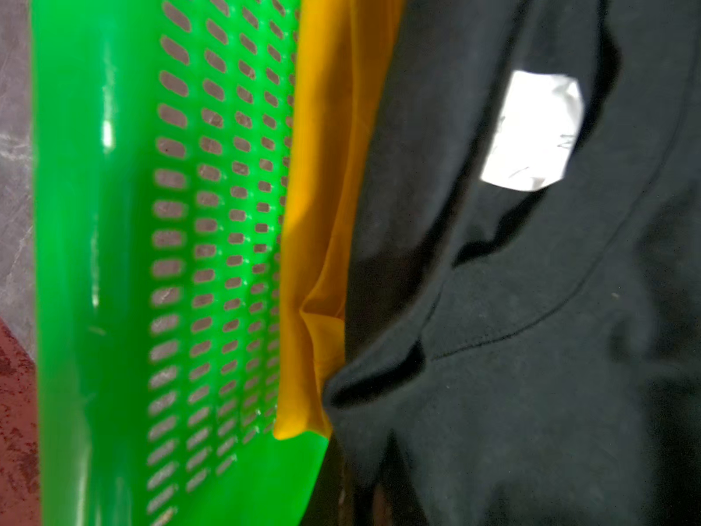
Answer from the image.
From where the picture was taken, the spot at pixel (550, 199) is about 0.09m away.
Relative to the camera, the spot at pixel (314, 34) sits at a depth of 0.11m.
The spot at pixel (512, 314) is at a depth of 0.09m.
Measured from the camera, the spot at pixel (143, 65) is 0.07m away.
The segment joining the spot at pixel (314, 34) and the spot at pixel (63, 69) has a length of 0.08m.
